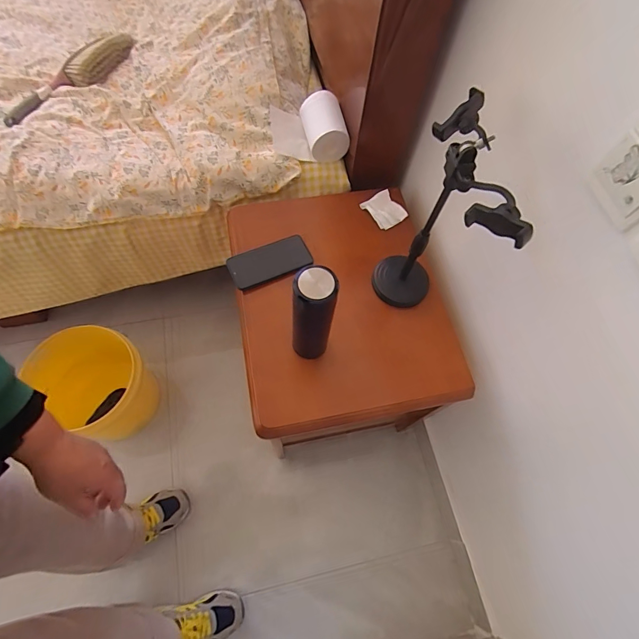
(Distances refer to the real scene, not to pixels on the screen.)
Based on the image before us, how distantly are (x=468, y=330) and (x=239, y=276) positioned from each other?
0.644 meters

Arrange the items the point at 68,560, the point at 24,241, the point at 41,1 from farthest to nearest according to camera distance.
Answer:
the point at 41,1 > the point at 24,241 > the point at 68,560

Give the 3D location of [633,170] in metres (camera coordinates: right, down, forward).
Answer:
(0.320, -0.152, 0.394)

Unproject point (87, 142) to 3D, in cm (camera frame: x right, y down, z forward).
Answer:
(-51.9, -39.5, 84.8)

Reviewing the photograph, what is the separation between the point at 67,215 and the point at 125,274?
0.689 ft

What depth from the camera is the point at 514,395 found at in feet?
3.446

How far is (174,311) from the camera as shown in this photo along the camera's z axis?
3.949 feet

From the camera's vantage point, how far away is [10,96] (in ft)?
2.899

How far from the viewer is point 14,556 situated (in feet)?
1.758

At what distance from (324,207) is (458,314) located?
468 mm

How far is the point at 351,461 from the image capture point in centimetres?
112.1

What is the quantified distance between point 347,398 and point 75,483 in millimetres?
400

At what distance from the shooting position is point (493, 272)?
0.947m

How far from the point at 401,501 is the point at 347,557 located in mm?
195

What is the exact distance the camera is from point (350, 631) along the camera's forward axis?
925 mm

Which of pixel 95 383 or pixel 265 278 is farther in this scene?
pixel 95 383

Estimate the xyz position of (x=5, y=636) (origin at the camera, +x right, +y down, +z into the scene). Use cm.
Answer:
(-44.8, 45.2, 55.6)

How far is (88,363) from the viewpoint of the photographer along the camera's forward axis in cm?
108.0

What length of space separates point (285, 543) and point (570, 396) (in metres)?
0.825

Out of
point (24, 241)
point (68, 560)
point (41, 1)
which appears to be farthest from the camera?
point (41, 1)

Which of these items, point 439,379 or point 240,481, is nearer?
point 439,379

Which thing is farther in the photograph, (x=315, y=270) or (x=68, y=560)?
(x=68, y=560)

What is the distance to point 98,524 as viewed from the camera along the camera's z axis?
735 mm
